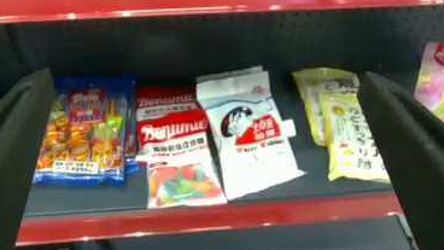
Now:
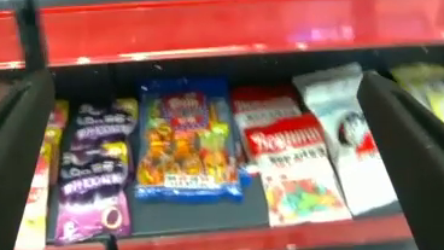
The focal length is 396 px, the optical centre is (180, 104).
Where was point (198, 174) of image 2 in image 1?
[84, 160]
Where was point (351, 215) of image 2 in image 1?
[226, 200]
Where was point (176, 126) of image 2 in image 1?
[73, 118]
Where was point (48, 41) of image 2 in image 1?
out of view
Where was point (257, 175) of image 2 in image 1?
[144, 163]
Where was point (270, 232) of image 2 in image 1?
[147, 214]
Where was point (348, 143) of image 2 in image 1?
[229, 134]
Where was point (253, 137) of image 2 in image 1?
[143, 128]
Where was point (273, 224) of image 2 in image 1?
[150, 207]
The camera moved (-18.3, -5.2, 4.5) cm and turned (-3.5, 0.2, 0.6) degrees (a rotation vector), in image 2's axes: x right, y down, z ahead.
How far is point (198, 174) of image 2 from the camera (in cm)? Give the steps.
In image 1: (84, 160)
Lens distortion: small
With the camera's turn undone = (84, 160) rotated by (3.5, -0.2, -0.6) degrees = (84, 137)
Parallax in x = 84 − 198 = -114 px
Pixels from centre = 84 − 180 = -96 px
Depth = (focal length × move right − pixels from centre × move ahead) ÷ parallax = (396 × (-18.3) − (-96) × 4.5) ÷ (-114) = (-7246.8 − (-432)) ÷ (-114) = -6814.8 ÷ (-114) = 59.8 cm
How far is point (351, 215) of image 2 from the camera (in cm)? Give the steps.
In image 1: (226, 200)
Lens distortion: small
With the camera's turn undone = (226, 200) rotated by (3.5, -0.2, -0.6) degrees = (225, 174)
Parallax in x = 225 − 351 = -126 px
Pixels from centre = 225 − 180 = 45 px
Depth = (focal length × move right − pixels from centre × move ahead) ÷ parallax = (396 × (-18.3) − 45 × 4.5) ÷ (-126) = (-7246.8 − 202.5) ÷ (-126) = -7449.3 ÷ (-126) = 59.1 cm
